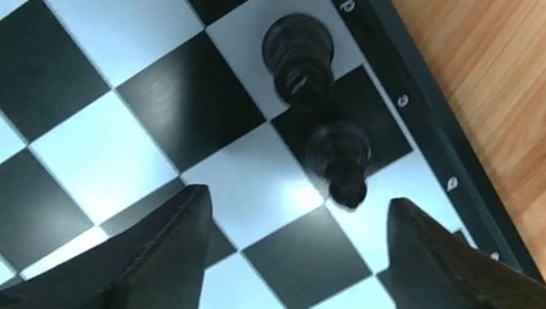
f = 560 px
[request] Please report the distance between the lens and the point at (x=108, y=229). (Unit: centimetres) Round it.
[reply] 18
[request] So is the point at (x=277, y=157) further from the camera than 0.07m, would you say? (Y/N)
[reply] Y
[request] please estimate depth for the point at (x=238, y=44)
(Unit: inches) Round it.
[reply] 6
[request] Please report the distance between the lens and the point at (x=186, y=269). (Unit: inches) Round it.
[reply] 5
